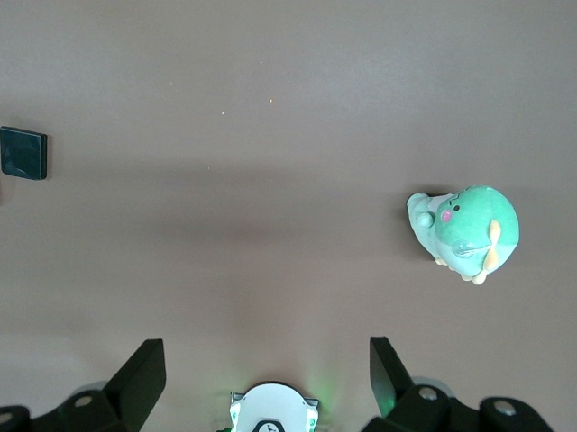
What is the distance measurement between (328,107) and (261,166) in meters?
0.149

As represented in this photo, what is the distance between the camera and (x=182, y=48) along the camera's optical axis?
562 millimetres

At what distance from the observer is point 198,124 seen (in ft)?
1.949

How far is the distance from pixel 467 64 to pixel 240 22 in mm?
363

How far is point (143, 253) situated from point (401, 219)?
0.485 m

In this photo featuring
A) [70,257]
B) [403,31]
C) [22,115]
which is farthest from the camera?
[70,257]

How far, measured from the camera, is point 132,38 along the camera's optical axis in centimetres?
56.2

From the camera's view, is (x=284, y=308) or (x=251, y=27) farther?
(x=284, y=308)

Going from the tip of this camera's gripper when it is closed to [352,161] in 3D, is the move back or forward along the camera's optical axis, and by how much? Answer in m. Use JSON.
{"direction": "forward", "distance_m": 0.432}

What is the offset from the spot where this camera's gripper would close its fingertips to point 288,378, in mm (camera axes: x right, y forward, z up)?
(5, 563, -278)

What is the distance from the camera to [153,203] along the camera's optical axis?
0.638 m

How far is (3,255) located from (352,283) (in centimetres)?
68.9

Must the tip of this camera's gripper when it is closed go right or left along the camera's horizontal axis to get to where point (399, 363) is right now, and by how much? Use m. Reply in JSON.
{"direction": "right", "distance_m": 0.049}

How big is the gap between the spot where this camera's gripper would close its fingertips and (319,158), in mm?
467

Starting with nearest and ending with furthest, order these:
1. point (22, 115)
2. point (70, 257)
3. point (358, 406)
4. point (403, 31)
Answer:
point (403, 31) → point (22, 115) → point (70, 257) → point (358, 406)

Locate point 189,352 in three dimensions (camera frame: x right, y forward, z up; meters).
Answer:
(-0.210, 0.723, -0.282)

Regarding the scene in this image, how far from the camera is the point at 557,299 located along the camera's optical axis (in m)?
0.642

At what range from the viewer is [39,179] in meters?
0.624

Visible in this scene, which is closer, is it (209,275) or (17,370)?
(209,275)

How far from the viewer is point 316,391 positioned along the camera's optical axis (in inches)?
28.83

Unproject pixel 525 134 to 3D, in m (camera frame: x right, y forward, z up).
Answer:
(0.384, 0.566, 0.136)

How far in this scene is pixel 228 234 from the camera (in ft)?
2.120

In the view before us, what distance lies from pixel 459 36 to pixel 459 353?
1.889 ft

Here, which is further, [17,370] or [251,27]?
[17,370]

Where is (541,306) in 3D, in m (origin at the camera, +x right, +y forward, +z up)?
(0.470, 0.649, -0.168)

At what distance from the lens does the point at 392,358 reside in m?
0.127

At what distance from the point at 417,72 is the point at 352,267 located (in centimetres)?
35.1
